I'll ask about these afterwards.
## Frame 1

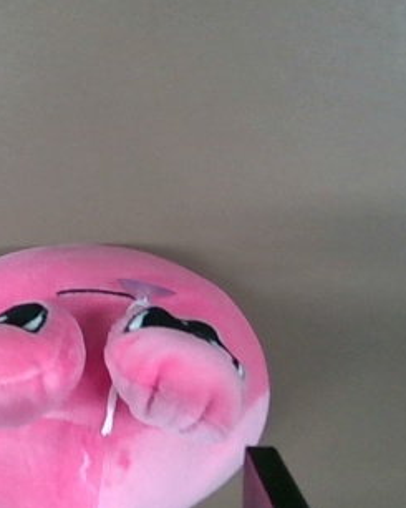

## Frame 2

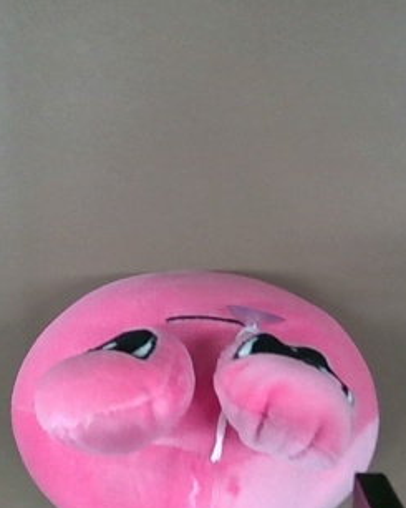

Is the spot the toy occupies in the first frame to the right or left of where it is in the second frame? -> Left
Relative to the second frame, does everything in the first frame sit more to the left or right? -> Left
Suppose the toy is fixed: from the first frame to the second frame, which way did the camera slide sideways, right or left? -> Left
